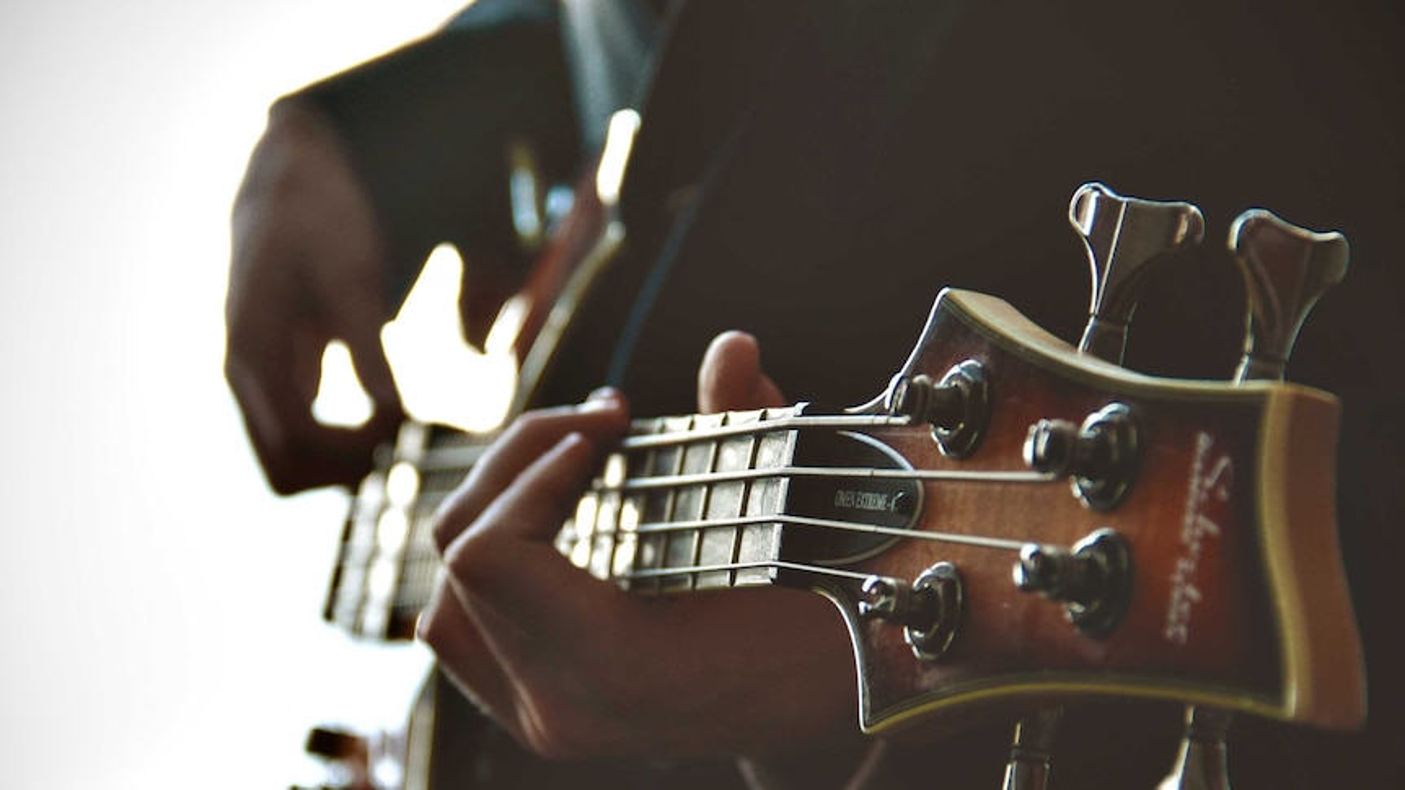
Compute the depth of the chrome tuning key located at (1125, 256) in camera coordinates. Use cm.
about 47.6 cm
Identify the one closer to the camera: the surface at (941, 217) or the surface at (1312, 492).
the surface at (1312, 492)
Which of the surface at (1055, 399) and the surface at (1239, 82) is the camera farther from?
the surface at (1239, 82)
How far would I have to move to get from the chrome tuning key located at (1125, 256) to the surface at (1239, 82) in a straight line, in cm?
about 12.1 cm
How far off is the surface at (1312, 492) from the surface at (941, 217), in cm?
about 25.0 cm
